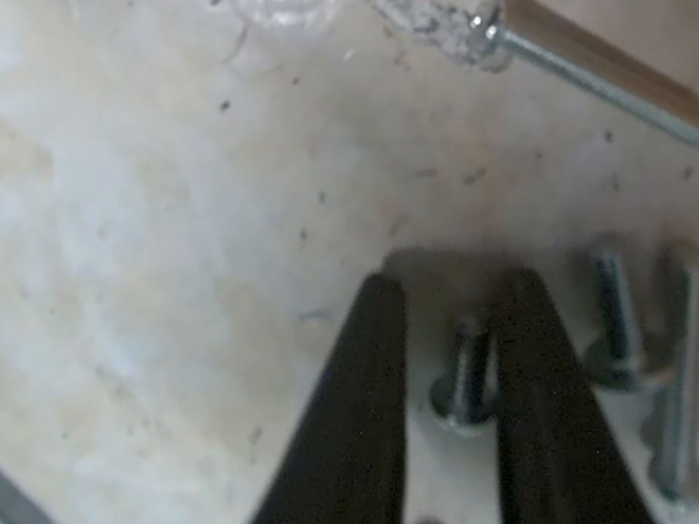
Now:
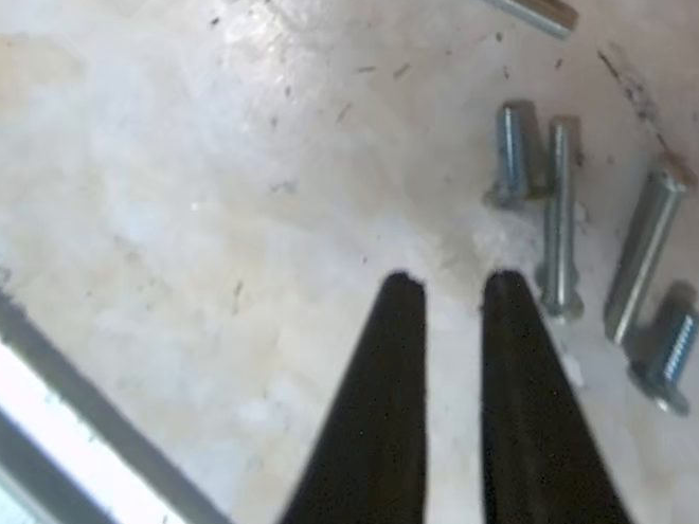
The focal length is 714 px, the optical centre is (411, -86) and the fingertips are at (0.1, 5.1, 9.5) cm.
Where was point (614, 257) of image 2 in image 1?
out of view
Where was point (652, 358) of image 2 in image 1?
out of view
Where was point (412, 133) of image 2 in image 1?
[487, 255]
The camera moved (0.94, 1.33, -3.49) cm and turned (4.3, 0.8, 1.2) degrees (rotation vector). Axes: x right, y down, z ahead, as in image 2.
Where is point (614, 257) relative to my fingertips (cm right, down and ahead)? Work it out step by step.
In image 1: out of view, so can't triangulate
Depth ≈ 13.0 cm
Right of the camera ≈ 3.7 cm
Down from the camera ≈ 5.8 cm
Offset = (right, down, depth) - fingertips = (3.7, 5.8, 13.0) - (0.1, 5.1, 9.5) = (3.6, 0.7, 3.5) cm
If I closed now, would that point be between the fingertips? no
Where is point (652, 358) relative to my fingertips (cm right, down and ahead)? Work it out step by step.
In image 1: out of view, so can't triangulate
Depth ≈ 13.0 cm
Right of the camera ≈ 4.4 cm
Down from the camera ≈ 7.5 cm
Offset = (right, down, depth) - fingertips = (4.4, 7.5, 13.0) - (0.1, 5.1, 9.5) = (4.3, 2.4, 3.5) cm
If I closed now, would that point be between the fingertips? no
